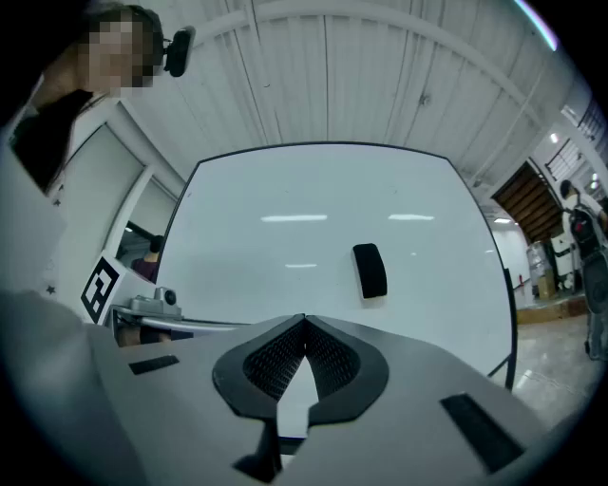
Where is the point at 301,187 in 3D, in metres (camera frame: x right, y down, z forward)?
(-0.010, -0.160, 0.412)

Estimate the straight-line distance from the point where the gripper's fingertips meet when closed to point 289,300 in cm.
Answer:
18.9

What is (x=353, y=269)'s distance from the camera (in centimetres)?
30.0

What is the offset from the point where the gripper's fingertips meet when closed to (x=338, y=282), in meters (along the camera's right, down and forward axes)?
(0.078, 0.034, 0.184)

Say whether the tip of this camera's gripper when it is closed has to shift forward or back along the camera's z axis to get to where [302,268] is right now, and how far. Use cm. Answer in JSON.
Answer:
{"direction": "forward", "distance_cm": 20.2}

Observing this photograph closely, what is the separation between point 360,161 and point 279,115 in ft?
4.726

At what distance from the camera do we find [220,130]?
131.0 cm

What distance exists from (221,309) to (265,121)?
1.840 m

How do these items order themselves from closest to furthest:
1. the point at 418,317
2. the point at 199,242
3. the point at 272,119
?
1. the point at 418,317
2. the point at 199,242
3. the point at 272,119

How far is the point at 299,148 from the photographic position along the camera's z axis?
0.505m

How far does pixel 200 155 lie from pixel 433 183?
2.409 m

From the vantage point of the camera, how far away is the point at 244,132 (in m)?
1.398

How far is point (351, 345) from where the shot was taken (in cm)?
6.4

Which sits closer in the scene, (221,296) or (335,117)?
(221,296)

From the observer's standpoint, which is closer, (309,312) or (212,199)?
(309,312)

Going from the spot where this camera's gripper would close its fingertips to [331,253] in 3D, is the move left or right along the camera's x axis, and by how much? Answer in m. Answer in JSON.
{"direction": "right", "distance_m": 0.066}

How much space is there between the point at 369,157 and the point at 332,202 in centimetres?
28.4

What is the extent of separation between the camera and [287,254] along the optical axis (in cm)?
32.4

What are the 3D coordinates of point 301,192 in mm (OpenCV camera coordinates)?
(-10, -142, 404)

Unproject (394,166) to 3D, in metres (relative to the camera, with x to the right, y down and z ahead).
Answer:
(0.331, -0.276, 0.446)

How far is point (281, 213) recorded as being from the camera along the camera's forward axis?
37.6cm

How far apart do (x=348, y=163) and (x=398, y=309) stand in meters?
0.463

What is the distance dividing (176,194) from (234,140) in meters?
1.184

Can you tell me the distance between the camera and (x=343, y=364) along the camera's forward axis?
0.211 feet

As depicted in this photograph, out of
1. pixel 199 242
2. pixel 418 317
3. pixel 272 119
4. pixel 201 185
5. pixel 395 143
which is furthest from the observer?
pixel 395 143

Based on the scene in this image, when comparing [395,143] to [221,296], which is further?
[395,143]

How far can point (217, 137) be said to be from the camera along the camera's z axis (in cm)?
137.5
